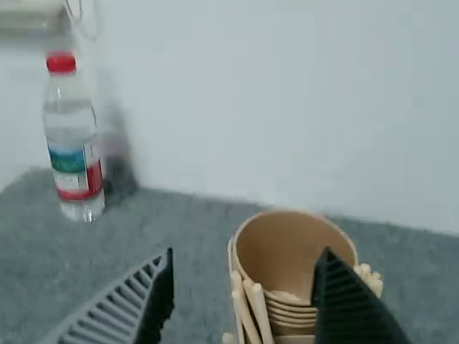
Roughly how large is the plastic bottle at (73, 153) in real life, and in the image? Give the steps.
True size: about 19.5 cm
Edges: (59, 53), (83, 221)
Size in the image = sqrt((83 - 59)^2 + (221 - 53)^2) = 170 px
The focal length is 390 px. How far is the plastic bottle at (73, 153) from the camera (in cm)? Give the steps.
Depth = focal length * true size / size in the image = 390 * 19.5 / 170 = 44.7 cm
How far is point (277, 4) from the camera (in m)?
0.390
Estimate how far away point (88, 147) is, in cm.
46.7
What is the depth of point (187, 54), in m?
0.447
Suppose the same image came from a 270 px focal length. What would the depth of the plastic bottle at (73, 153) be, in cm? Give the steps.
Depth = focal length * true size / size in the image = 270 * 19.5 / 170 = 31.0 cm
